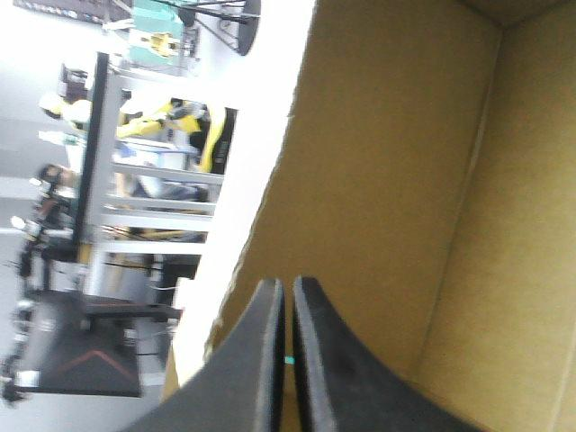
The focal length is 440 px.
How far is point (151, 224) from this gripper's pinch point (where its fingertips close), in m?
2.179

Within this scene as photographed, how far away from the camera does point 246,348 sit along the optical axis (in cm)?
8.2

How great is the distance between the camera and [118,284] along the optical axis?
9.166 ft

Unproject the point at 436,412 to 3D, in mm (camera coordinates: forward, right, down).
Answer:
(62, 21, 30)

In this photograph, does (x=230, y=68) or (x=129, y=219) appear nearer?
(x=129, y=219)

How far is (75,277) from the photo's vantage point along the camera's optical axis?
224.8 cm

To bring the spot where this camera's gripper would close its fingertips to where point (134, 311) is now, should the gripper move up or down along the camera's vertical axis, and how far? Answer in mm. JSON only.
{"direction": "down", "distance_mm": 438}

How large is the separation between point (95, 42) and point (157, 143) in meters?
2.070

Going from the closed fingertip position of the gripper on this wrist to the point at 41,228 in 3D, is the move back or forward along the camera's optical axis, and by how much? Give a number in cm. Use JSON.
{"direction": "forward", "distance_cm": 187.1}

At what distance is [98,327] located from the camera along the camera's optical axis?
174.2cm

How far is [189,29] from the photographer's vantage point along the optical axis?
3.655m

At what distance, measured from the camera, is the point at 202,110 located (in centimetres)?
375.4

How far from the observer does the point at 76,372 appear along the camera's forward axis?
146.9 cm

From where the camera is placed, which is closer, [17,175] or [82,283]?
[82,283]

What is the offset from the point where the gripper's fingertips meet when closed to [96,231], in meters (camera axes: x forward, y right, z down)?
(1.979, -0.882, 0.147)

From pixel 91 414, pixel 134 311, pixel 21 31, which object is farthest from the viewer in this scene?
pixel 21 31

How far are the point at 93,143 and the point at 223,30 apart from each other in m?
1.983

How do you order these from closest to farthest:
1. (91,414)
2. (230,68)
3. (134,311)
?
(134,311) < (91,414) < (230,68)

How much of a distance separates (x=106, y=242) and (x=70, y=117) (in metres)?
1.627

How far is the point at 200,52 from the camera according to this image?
3.784 m

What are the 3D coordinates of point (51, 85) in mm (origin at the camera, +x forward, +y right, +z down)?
(5403, -2799, -1308)

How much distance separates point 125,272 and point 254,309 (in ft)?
9.530

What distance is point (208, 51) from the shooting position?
3.729 metres

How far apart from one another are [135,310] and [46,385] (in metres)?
0.443

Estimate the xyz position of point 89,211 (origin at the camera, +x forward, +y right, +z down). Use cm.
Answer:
(202.9, -88.4, 7.9)

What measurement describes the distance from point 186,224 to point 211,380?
2230 mm

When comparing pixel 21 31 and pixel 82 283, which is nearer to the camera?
pixel 82 283
